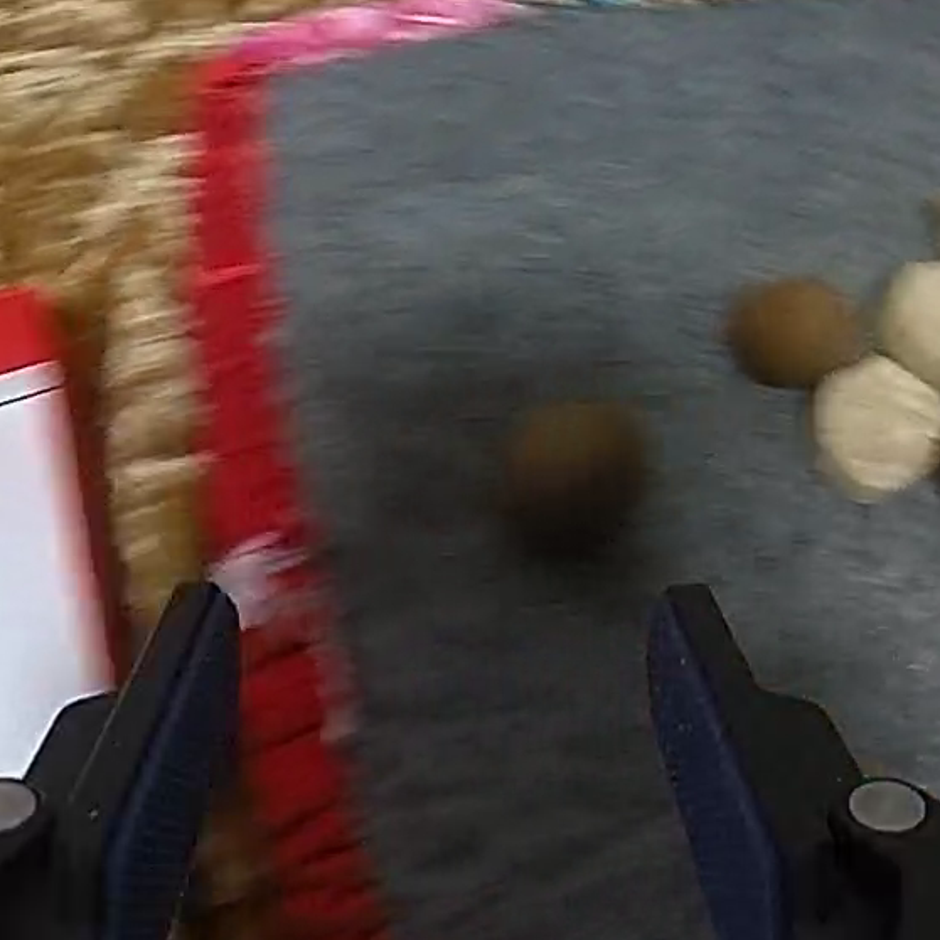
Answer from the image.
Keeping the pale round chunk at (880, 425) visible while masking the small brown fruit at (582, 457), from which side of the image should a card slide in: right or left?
left

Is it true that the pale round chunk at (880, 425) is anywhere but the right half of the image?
no

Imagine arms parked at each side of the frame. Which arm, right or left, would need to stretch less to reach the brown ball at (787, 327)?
right

